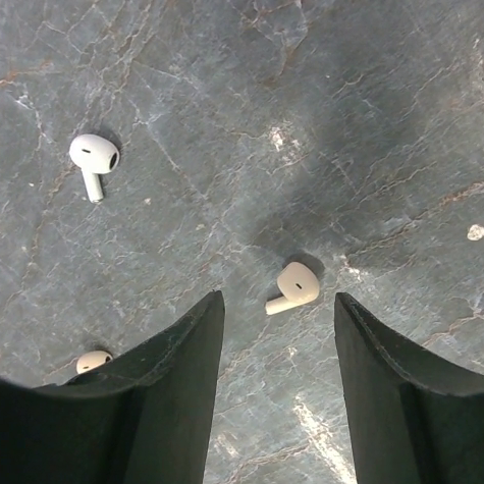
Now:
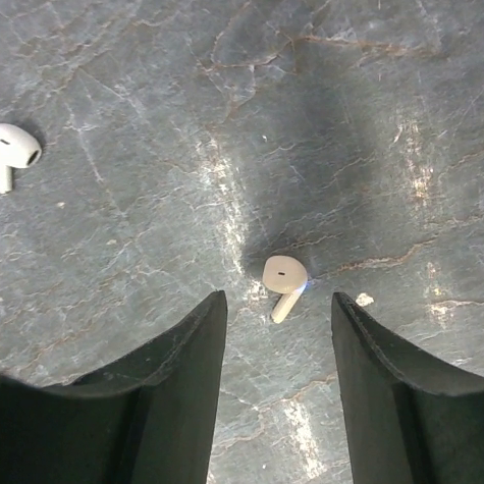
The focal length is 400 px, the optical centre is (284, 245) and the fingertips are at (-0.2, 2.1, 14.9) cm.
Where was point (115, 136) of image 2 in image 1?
[180, 119]
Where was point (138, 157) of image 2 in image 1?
[205, 134]
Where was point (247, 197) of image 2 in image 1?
[322, 147]
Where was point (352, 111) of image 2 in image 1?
[421, 16]
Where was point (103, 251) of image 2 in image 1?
[194, 237]
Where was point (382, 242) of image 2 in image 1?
out of view
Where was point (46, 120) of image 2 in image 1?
[117, 122]
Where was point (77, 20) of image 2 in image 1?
[122, 13]
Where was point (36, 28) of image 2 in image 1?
[88, 34]
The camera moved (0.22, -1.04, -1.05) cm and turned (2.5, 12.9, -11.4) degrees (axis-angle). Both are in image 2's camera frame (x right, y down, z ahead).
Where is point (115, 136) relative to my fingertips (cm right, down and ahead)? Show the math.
In image 1: (180, 119)
Lens distortion: small
Without the rotation = (180, 119) rotated by (-2.5, -12.9, 11.4) degrees = (107, 100)
Disparity in y = 100 − 136 = -36 px
Pixels from centre = 100 − 245 = -145 px
Depth = (focal length × move down − pixels from centre × move ahead) ÷ disparity = (400 × (-1.04) − (-145) × (-1.05)) ÷ (-36) = (-416 − 152.25) ÷ (-36) = -568.25 ÷ (-36) = 15.8 cm
Right of the camera = (x − centre x) × depth ÷ focal length = (115 − 284) × 15.8 ÷ 400 = -6.7 cm
Down from the camera = (y − centre y) × depth ÷ focal length = (136 − 245) × 15.8 ÷ 400 = -4.3 cm
Offset = (right, down, depth) − fingertips = (-6.7, -4.3, 15.8) − (-0.2, 2.1, 14.9) = (-6.5, -6.4, 0.9) cm
Would closing now pinch that exact spot? no
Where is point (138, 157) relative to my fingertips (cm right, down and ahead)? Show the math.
In image 1: (205, 134)
Lens distortion: small
Without the rotation = (205, 134) rotated by (-2.5, -12.9, 11.4) degrees = (132, 122)
Disparity in y = 122 − 157 = -35 px
Pixels from centre = 122 − 245 = -123 px
Depth = (focal length × move down − pixels from centre × move ahead) ÷ disparity = (400 × (-1.04) − (-123) × (-1.05)) ÷ (-35) = (-416 − 129.15) ÷ (-35) = -545.15 ÷ (-35) = 15.6 cm
Right of the camera = (x − centre x) × depth ÷ focal length = (138 − 284) × 15.6 ÷ 400 = -5.7 cm
Down from the camera = (y − centre y) × depth ÷ focal length = (157 − 245) × 15.6 ÷ 400 = -3.4 cm
Offset = (right, down, depth) − fingertips = (-5.7, -3.4, 15.6) − (-0.2, 2.1, 14.9) = (-5.5, -5.5, 0.7) cm
Would closing now pinch that exact spot? no
